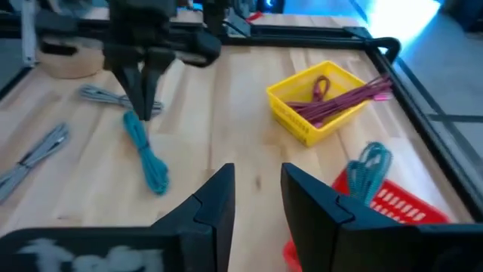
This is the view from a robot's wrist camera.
Increasing the gripper's distance from the yellow basket seen at x=292, y=90 requires a lateral move to the left.
from the camera's view, the red basket seen at x=395, y=202 is, relative to the yellow basket seen at x=292, y=90, on the right.
depth from camera, the red basket seen at x=395, y=202 vs the yellow basket seen at x=292, y=90: closer
the on-screen vertical direction for getting the yellow basket seen at x=292, y=90 to the red basket seen at x=395, y=202 is down
